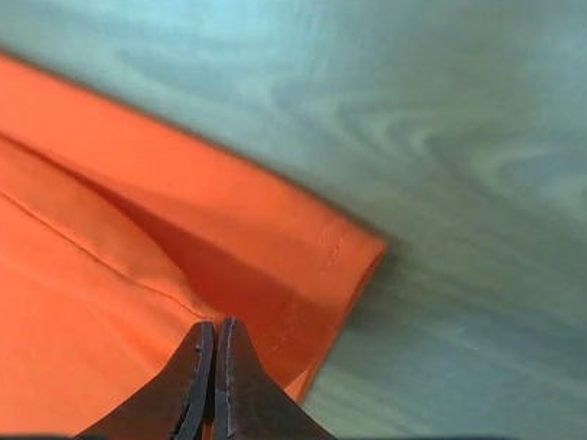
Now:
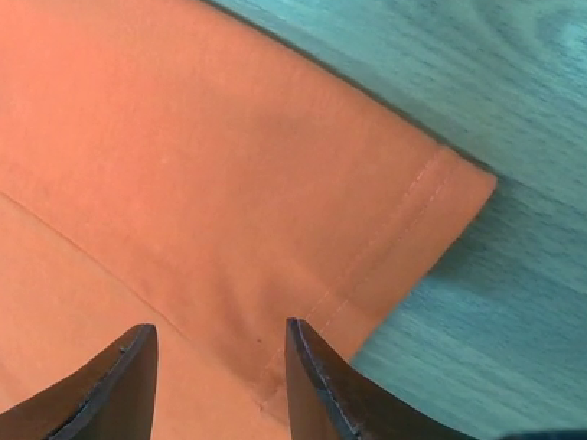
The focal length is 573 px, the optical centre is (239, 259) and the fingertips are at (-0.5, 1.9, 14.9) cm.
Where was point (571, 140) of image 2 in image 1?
[434, 219]
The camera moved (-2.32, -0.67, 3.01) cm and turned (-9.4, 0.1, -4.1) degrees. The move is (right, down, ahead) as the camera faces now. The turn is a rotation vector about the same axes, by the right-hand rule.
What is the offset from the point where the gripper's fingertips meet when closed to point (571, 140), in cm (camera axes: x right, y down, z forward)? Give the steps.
Same point in image 1: (434, 219)
Lens distortion: small
With the camera's turn undone = (434, 219) rotated by (9.4, -0.1, 4.1) degrees = (443, 137)
Disparity in x = 443 - 571 = -128 px
Pixels from centre = 443 - 239 = 204 px
Depth = (focal length * move right - pixels from centre * move ahead) / disparity = (573 * (-2.32) - 204 * 3.01) / (-128) = (-1329.36 - 614.04) / (-128) = -1943.4 / (-128) = 15.2 cm
Right of the camera = (x - centre x) * depth / focal length = (571 - 239) * 15.2 / 573 = 8.8 cm
Down from the camera = (y - centre y) * depth / focal length = (140 - 259) * 15.2 / 573 = -3.2 cm
Offset = (right, down, depth) - fingertips = (8.8, -3.2, 15.2) - (-0.5, 1.9, 14.9) = (9.3, -5.1, 0.3) cm
Would the fingertips close on that exact spot? no
